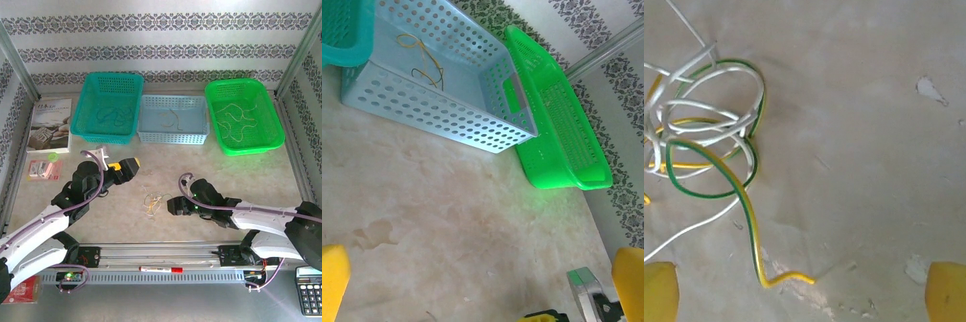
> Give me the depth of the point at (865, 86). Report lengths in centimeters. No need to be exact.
Approximately 13 cm.
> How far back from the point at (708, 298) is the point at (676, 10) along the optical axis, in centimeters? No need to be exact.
Approximately 3 cm.
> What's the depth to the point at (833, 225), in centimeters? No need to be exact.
Approximately 13 cm.
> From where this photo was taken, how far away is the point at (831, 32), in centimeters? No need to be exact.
Approximately 14 cm.
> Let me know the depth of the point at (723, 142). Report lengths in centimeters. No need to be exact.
Approximately 16 cm.
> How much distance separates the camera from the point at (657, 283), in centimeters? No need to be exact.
Approximately 8 cm.
